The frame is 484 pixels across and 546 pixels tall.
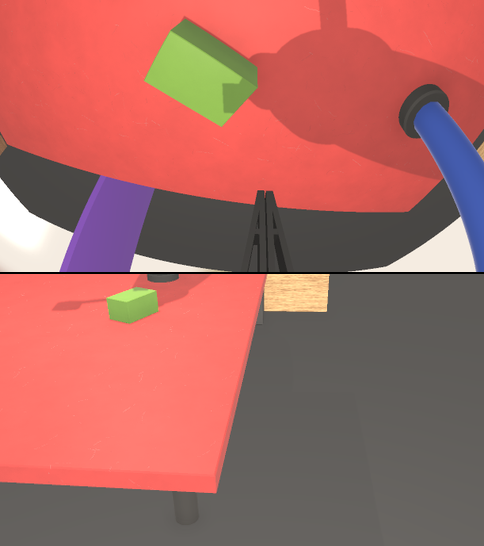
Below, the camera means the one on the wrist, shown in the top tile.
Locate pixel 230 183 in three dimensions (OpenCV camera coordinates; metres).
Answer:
(-0.020, 0.083, 0.394)

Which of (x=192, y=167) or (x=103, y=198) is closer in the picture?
(x=192, y=167)

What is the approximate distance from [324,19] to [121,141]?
0.35 meters

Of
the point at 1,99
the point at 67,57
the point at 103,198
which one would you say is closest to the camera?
the point at 67,57

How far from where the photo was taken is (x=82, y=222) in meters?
0.79

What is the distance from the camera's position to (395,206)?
0.45m

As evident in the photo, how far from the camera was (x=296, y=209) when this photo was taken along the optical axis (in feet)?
7.06

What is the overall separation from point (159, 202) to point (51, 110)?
2100 mm

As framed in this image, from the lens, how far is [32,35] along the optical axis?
0.684 ft

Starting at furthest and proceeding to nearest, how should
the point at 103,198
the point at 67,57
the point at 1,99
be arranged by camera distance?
1. the point at 103,198
2. the point at 1,99
3. the point at 67,57

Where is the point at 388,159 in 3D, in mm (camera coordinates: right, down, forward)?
(259, 43, 339)

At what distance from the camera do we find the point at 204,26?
21.9 cm

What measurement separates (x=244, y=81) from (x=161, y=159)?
0.23 metres

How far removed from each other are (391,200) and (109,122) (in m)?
0.59

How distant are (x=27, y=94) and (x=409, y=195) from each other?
0.84 meters

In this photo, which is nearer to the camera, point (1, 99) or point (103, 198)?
point (1, 99)

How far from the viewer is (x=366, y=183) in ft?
1.26

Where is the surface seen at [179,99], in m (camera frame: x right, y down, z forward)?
(-0.064, -0.037, 0.223)

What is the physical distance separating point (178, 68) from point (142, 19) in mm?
86

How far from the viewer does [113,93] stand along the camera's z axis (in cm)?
27.9

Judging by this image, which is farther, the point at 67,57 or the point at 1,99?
the point at 1,99

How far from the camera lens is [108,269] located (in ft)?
3.27

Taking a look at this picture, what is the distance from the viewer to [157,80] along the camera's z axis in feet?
0.69
